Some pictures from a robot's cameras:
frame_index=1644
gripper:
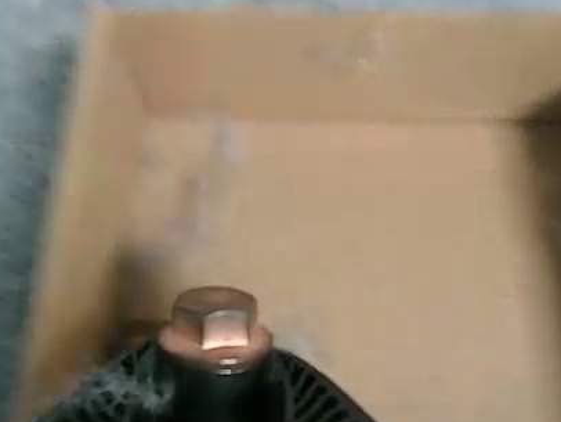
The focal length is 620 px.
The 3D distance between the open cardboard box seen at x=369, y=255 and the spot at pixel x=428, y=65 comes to 60 millimetres.
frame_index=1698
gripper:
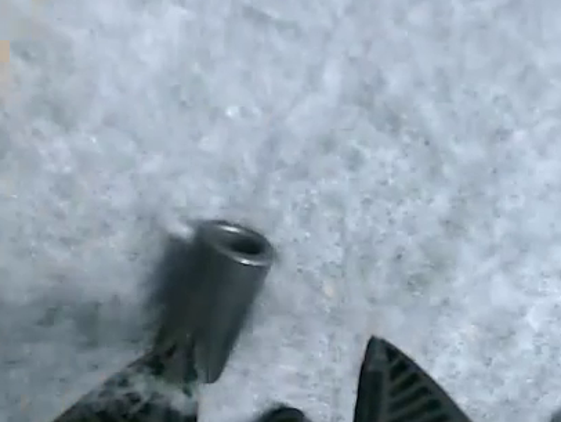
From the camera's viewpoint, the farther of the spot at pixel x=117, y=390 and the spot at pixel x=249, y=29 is the spot at pixel x=249, y=29.
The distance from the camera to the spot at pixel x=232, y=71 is 129 millimetres.
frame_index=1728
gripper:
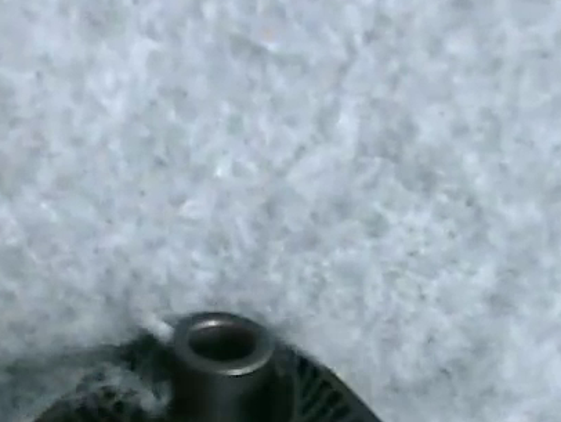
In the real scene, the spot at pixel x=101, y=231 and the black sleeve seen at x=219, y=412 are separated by 38 millimetres, point to point.
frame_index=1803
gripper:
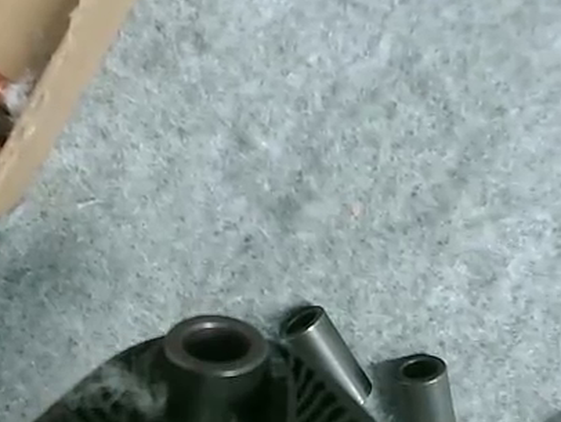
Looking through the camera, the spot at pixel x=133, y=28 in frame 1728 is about 97 millimetres away.
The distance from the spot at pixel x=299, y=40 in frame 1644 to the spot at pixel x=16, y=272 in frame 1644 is 110 millimetres.
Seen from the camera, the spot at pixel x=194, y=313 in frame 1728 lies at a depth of 117 millimetres.
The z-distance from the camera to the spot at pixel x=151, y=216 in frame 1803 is 210 millimetres.
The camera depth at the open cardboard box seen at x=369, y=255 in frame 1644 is 197 millimetres.
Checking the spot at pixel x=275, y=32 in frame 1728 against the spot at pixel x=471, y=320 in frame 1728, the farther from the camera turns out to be the spot at pixel x=471, y=320 in frame 1728.
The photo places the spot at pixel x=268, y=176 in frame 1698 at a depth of 139 millimetres.
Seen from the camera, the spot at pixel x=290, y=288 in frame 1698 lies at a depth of 150 millimetres.
